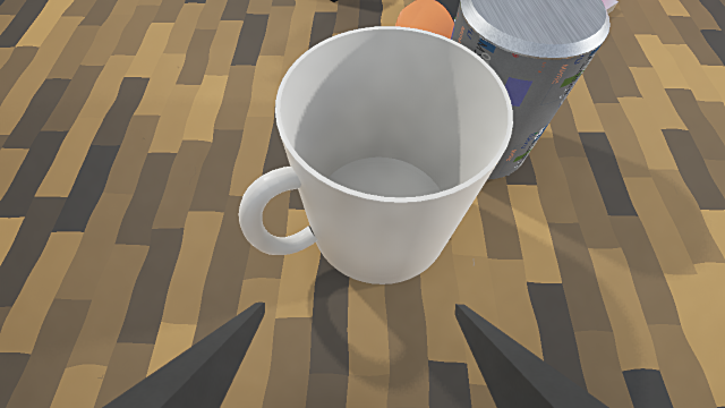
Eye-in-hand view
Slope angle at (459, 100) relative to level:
88°
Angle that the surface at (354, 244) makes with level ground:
88°
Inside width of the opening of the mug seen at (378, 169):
0.09 meters
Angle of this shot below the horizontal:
60°
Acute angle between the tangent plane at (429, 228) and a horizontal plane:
88°
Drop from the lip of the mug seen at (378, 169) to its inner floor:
0.10 meters
